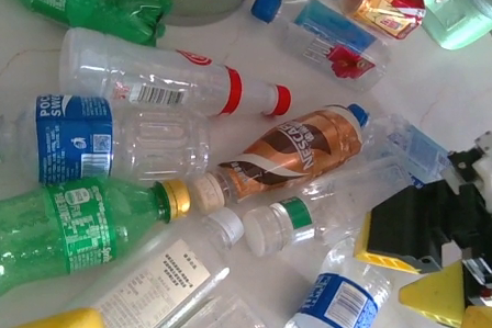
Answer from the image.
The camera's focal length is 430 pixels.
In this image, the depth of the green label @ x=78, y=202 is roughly 269 mm.
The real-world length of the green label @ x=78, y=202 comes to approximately 56 mm.
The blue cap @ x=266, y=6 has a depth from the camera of 451 mm.
